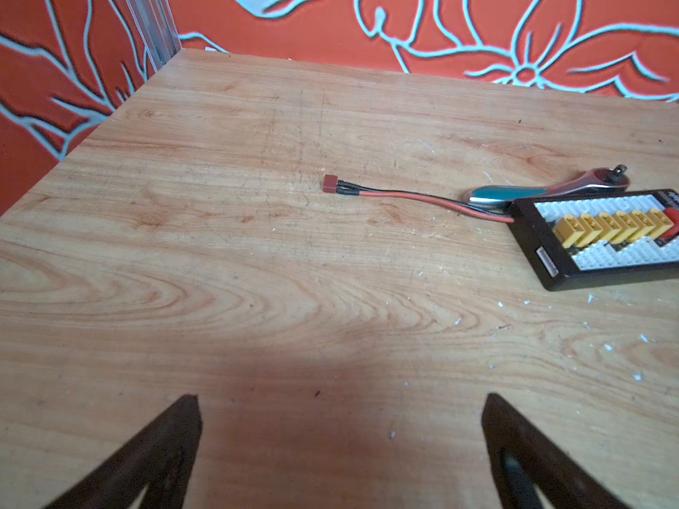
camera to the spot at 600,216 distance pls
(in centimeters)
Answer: Around 20.2 cm.
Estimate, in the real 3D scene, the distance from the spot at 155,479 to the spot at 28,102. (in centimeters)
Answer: Around 35.2 cm.
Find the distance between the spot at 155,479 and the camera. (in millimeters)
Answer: 83 mm, roughly.
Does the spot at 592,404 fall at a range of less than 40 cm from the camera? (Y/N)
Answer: Y.
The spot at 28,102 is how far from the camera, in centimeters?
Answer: Around 26.0 cm.
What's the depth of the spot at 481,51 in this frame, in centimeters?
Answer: Roughly 37.2 cm from the viewpoint.
